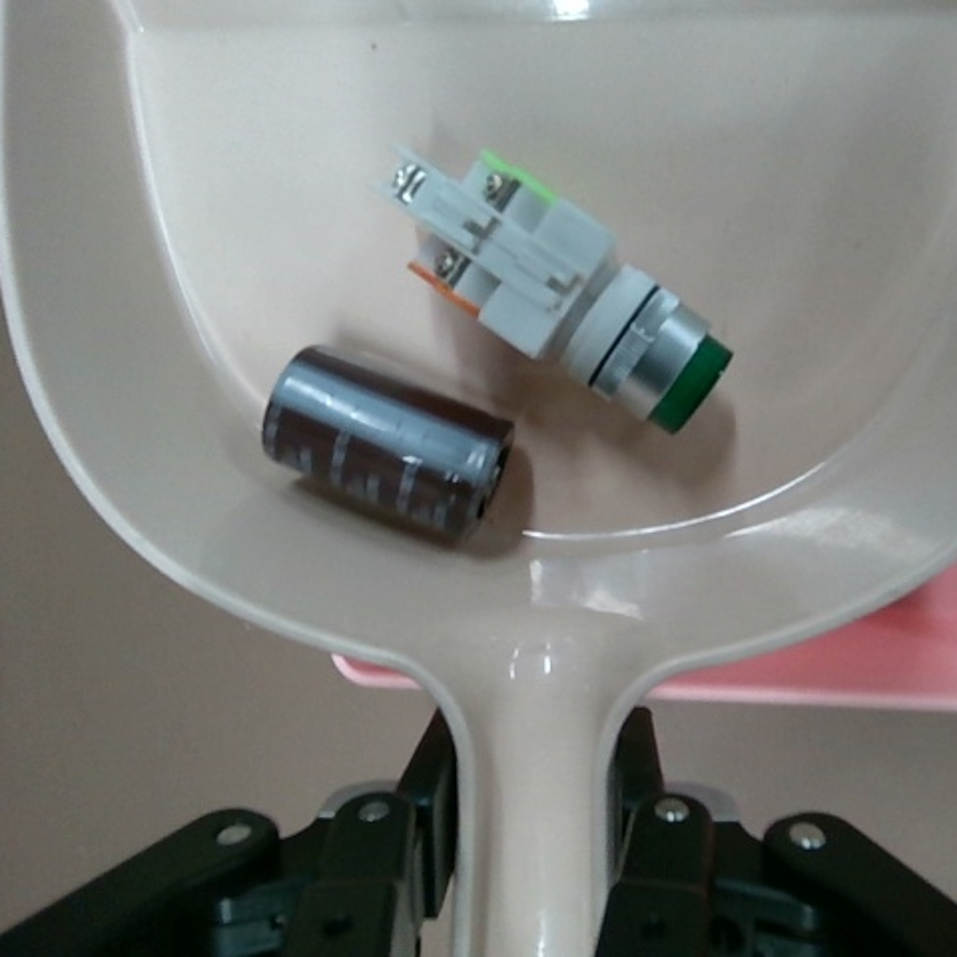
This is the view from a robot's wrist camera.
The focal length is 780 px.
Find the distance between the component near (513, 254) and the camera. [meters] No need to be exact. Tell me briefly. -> The distance between the lens and the component near (513, 254) is 0.19 meters.
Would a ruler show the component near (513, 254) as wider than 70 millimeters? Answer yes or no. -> no
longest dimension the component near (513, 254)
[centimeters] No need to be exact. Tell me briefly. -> A ruler laid along the component near (513, 254) would read about 10 centimeters.
